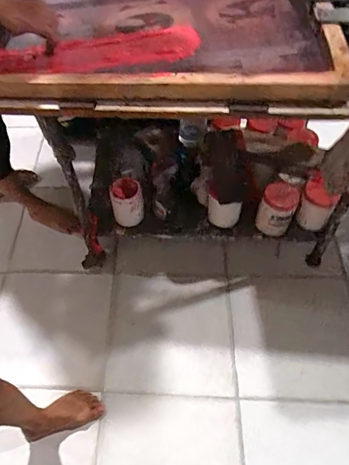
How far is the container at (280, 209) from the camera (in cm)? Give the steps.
Opposite edges: (287, 182), (266, 236)
True size ≈ 18.2 cm
Size in pixels = √((287 - 266)² + (236 - 182)²) = 58 px
Focal length ≈ 410 px
Distance = focal length · true size / size in pixels = 410 · 18.2 / 58 = 128.7 cm
